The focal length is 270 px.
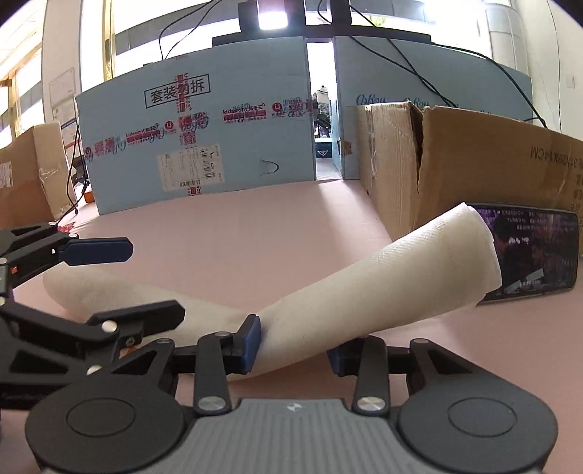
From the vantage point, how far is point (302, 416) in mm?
51

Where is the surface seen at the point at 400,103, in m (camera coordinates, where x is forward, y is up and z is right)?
(0.170, 0.117, 0.081)

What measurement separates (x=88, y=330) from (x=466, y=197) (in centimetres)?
24.6

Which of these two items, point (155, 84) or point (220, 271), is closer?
point (220, 271)

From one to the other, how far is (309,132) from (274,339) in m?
0.417

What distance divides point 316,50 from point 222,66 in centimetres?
17.6

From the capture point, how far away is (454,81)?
36.9cm

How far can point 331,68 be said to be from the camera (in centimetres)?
40.0

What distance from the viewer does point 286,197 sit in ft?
1.399

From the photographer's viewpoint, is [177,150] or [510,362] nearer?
[510,362]

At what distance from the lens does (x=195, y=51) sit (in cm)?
35.5

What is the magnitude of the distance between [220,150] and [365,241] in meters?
0.322

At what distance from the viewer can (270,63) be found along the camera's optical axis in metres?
0.378

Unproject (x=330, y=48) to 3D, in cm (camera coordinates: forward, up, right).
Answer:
(37.6, 37.3, 6.7)

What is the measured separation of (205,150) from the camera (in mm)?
450

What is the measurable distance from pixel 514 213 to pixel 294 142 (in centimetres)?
37.8

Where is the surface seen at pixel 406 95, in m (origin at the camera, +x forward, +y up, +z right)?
(0.399, 0.295, 0.205)

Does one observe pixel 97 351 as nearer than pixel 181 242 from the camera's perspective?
Yes

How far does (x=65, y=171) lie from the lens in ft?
1.830

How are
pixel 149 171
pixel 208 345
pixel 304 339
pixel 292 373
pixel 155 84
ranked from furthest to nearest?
pixel 149 171
pixel 155 84
pixel 292 373
pixel 304 339
pixel 208 345

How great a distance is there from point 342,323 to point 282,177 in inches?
16.52

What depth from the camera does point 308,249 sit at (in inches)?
10.86

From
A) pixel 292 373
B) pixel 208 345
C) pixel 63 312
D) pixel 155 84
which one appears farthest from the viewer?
pixel 155 84
